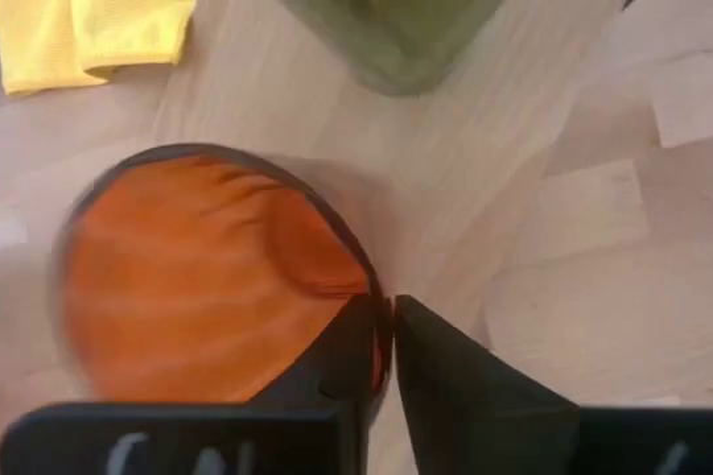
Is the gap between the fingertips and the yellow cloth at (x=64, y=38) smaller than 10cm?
No
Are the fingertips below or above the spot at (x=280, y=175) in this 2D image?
Below
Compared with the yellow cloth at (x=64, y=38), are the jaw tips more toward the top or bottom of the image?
Bottom
